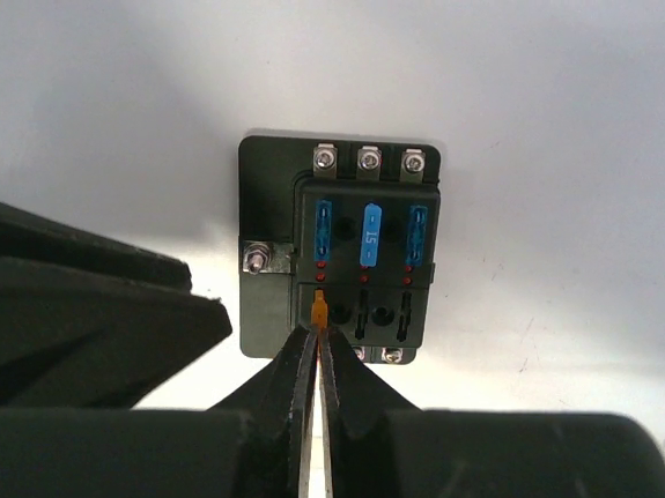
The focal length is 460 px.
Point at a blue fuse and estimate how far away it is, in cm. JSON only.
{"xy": [372, 213], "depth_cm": 15.2}
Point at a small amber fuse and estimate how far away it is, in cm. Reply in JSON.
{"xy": [320, 317], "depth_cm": 16.3}
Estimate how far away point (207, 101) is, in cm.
15.9
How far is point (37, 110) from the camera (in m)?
0.162
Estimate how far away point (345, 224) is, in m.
0.156
